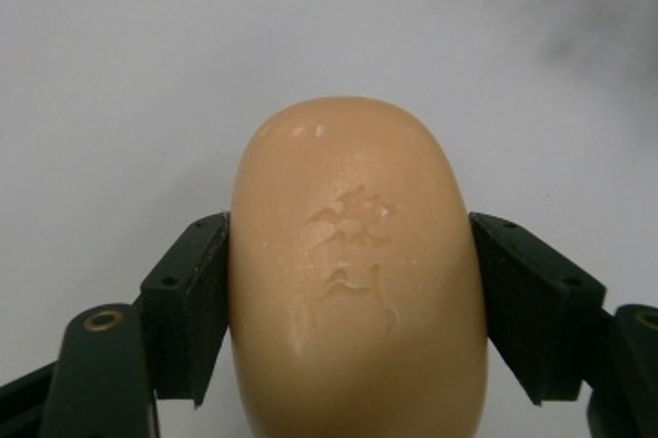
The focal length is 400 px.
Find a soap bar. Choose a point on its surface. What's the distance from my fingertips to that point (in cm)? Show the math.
Where the fingertips would meet: pixel (342, 244), depth ≈ 11.4 cm
Soap bar: pixel (358, 323), depth ≈ 7.4 cm
Ahead = object depth - fingertip depth = 7.4 - 11.4 = -4.0 cm
Right of the fingertips ≈ 0.0 cm
Down from the fingertips ≈ 1.2 cm
Total distance = √(ahead² + right² + down²) = √((-4.0)² + 0.0² + 1.2²) = 4.2 cm
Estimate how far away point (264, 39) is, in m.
0.204
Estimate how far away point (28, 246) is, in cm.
16.7
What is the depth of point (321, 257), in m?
0.078
